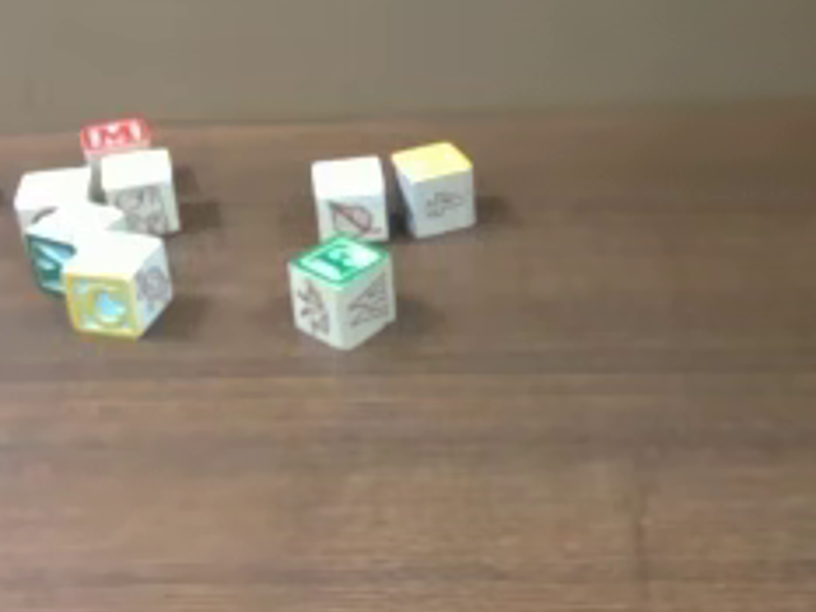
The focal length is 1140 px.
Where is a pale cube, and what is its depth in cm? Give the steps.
Pixel: (341, 274)
Opposite edges: (335, 240), (349, 347)
Size in the image = sqrt((349 - 335)**2 + (347 - 240)**2) = 108 px
Actual size ~ 4.2 cm
Depth = focal length * actual size / size in the image = 1140 * 4.2 / 108 = 44.3 cm
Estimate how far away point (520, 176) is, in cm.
56.7
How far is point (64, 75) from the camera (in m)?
0.625
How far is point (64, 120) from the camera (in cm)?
63.6
